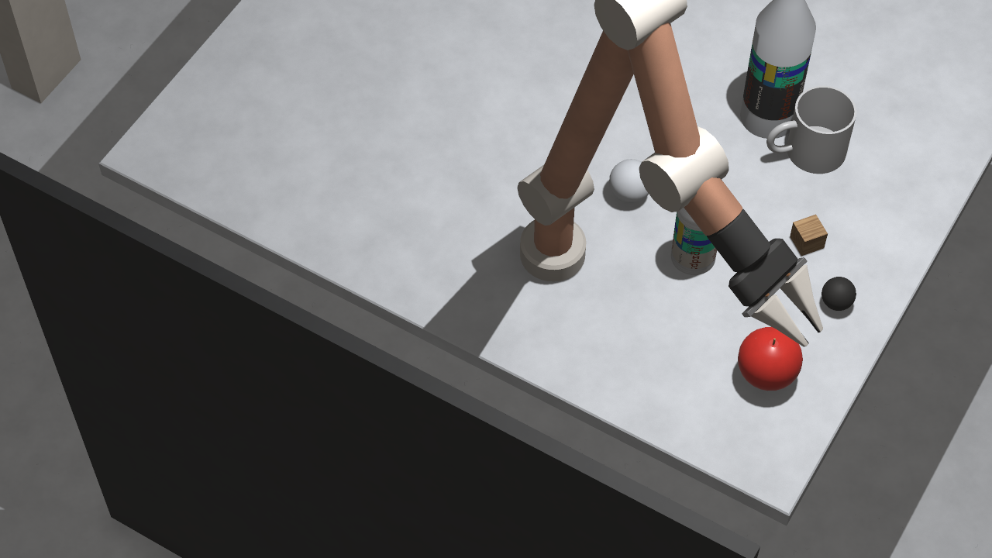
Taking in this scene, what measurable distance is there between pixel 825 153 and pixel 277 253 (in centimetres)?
71.9

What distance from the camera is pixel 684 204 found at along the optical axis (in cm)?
202.2

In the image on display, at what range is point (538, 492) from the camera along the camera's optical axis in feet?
7.25

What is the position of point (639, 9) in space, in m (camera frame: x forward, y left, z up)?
(1.933, -0.142, 0.266)

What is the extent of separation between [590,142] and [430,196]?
0.40 metres

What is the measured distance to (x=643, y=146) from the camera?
8.517ft

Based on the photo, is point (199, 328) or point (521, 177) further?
point (521, 177)

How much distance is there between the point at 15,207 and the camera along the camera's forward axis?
2.39 m

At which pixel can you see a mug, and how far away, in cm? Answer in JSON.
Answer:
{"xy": [818, 129], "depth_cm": 260.7}

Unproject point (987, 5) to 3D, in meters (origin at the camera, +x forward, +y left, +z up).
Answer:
(2.731, -0.687, 0.381)

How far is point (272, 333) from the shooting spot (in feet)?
7.45

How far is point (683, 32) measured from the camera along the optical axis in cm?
270.4

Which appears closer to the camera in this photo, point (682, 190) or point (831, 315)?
point (682, 190)

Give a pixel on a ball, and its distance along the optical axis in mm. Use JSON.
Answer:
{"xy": [627, 181], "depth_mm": 2503}

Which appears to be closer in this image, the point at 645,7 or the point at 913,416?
the point at 645,7

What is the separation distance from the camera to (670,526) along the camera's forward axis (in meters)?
2.10

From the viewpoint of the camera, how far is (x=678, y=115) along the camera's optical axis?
1994mm

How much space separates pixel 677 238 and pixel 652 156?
17.11 inches

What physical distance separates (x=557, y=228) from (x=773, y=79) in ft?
1.16
